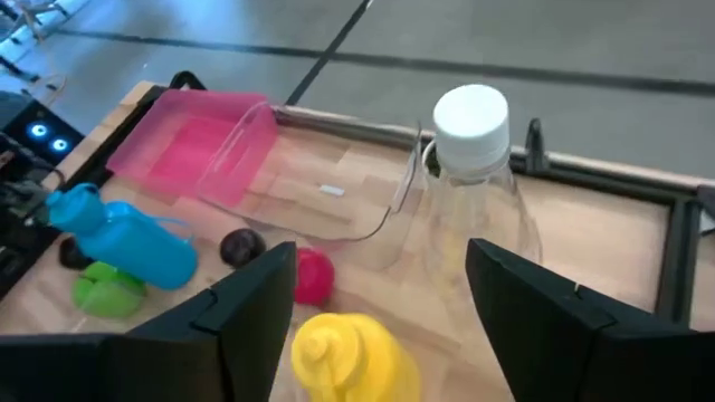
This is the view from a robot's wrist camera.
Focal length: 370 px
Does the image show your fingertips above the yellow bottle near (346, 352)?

Yes.

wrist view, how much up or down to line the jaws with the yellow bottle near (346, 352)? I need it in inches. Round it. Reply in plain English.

In the tool frame, the up-or-down offset from the tool line to the yellow bottle near (346, 352) is 4 inches down.

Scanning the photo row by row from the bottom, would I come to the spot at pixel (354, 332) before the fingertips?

Yes.

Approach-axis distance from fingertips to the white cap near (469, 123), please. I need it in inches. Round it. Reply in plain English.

The forward offset of the white cap near (469, 123) from the gripper's fingertips along the approach axis is 2 inches.

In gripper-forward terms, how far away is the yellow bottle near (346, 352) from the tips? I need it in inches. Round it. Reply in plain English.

The forward offset of the yellow bottle near (346, 352) from the gripper's fingertips along the approach axis is 3 inches.

